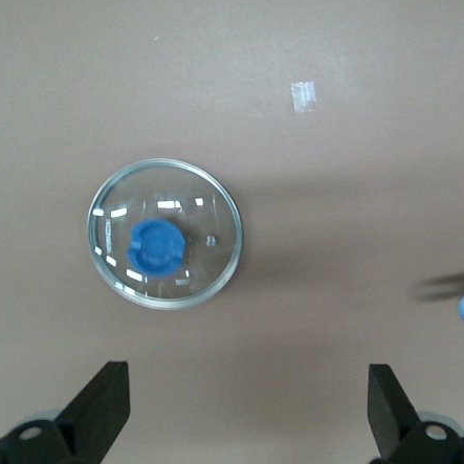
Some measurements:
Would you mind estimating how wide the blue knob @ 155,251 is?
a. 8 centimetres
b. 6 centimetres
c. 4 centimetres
b

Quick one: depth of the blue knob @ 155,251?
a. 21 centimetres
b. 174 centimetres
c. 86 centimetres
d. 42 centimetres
d

